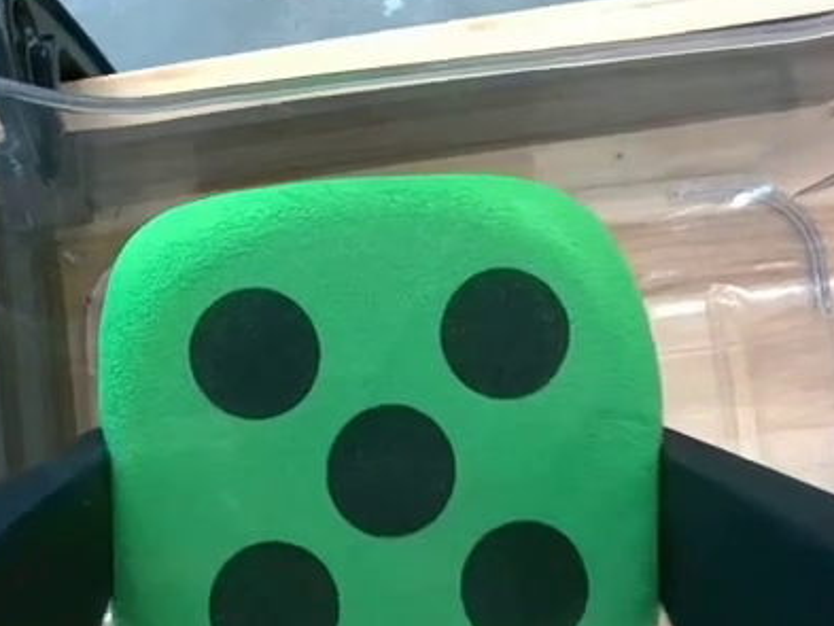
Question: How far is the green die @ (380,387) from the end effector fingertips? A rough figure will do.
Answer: Roughly 2 centimetres

